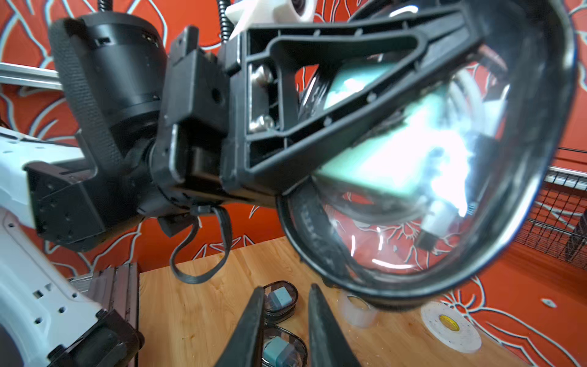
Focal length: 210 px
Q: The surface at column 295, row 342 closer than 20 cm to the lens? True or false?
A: False.
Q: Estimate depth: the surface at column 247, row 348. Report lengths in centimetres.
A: 6.2
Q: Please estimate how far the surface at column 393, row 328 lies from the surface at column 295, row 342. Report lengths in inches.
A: 10.3
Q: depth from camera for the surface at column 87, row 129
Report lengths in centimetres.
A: 12.6
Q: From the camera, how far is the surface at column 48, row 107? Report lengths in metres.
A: 0.389
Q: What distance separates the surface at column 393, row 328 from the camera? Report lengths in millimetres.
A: 492
